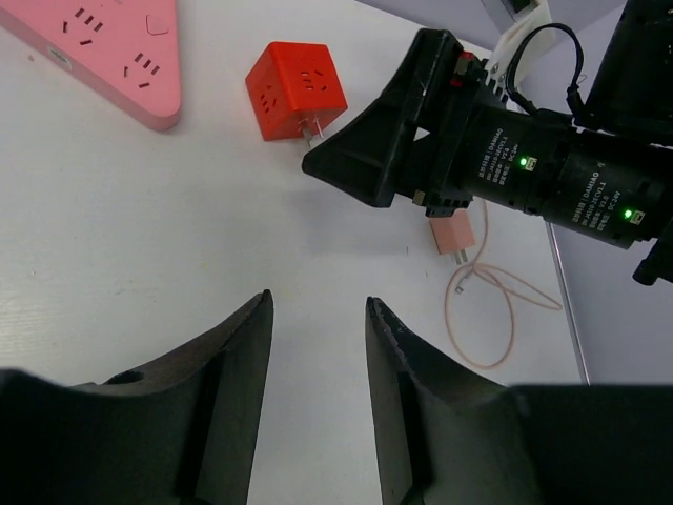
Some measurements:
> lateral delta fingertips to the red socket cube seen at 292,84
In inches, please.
1.2 inches left
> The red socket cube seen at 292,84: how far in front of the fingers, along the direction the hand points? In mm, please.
Approx. 229 millimeters
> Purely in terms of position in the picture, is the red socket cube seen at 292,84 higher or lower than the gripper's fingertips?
Higher
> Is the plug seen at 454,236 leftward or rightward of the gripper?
Right
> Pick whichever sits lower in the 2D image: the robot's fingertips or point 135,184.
The robot's fingertips
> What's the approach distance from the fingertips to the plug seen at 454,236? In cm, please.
Approx. 22.0 centimeters
